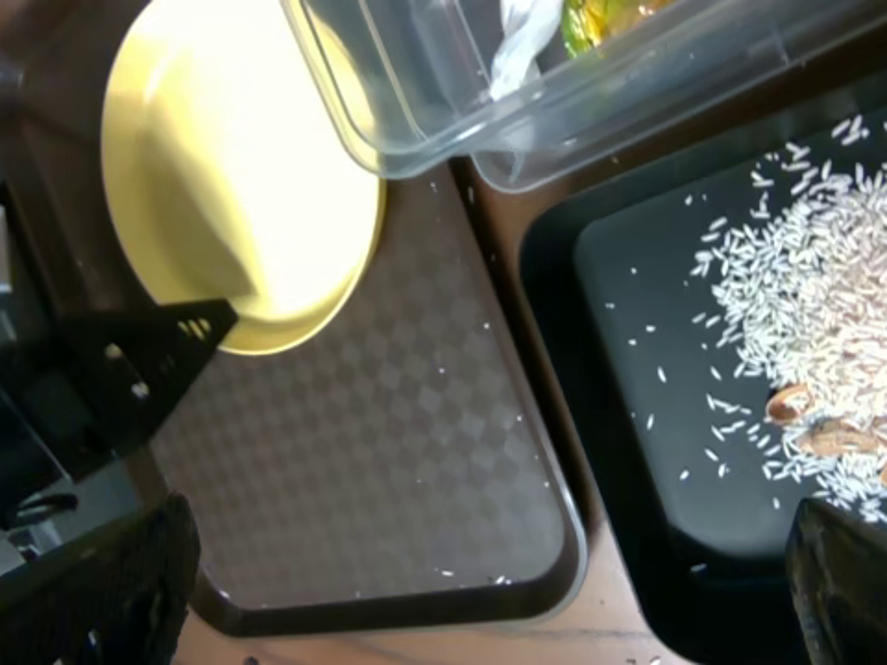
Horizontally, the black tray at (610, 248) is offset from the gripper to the right.
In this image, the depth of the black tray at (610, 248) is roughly 24.4 centimeters.
